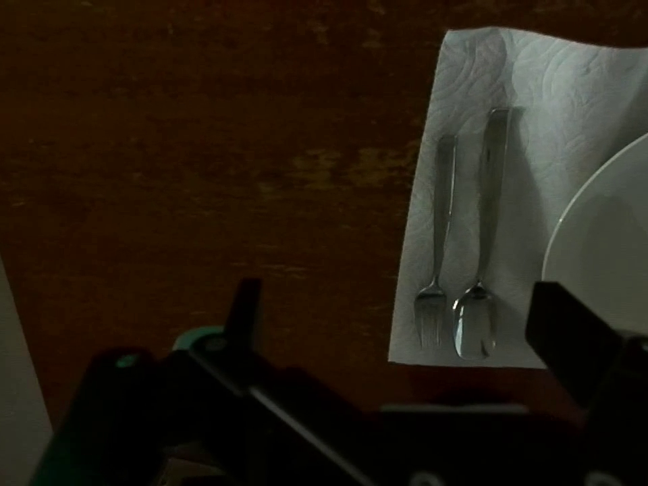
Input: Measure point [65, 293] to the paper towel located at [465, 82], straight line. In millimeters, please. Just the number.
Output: 355
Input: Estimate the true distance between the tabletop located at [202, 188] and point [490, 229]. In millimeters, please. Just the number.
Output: 219
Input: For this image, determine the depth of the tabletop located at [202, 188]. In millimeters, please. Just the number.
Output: 368
